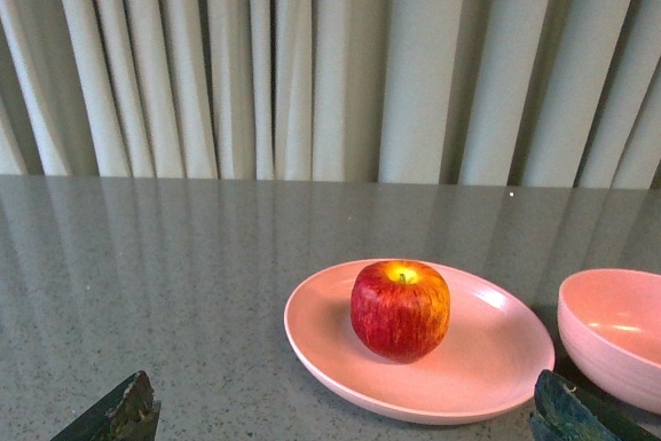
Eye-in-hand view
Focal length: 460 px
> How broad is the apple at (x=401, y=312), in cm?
Around 6.8 cm, I'd say.
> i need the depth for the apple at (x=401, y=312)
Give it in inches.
Approximately 11.8 in.
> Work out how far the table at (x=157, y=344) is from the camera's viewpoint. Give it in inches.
The camera is 14.2 in from the table at (x=157, y=344).
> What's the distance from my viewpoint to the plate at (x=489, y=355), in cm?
I'd say 34.0 cm.
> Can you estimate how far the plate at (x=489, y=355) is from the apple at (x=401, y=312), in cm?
Around 9.3 cm, point to point.
